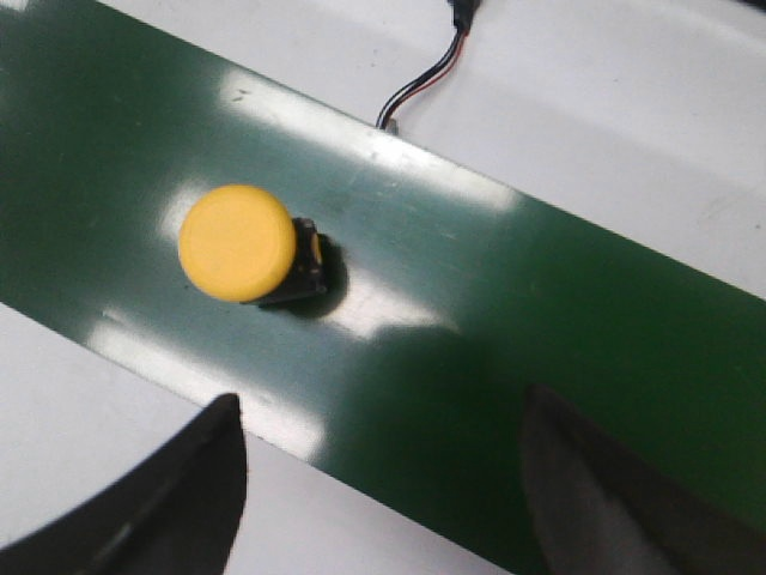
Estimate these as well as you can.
In the picture from the camera on the wrist, what's the up/down difference between the yellow button and the gripper's direction line? Round it.
=> Up 2cm.
Which side of the fingers is the yellow button on, and how far over? Round it.
=> Left 5cm.
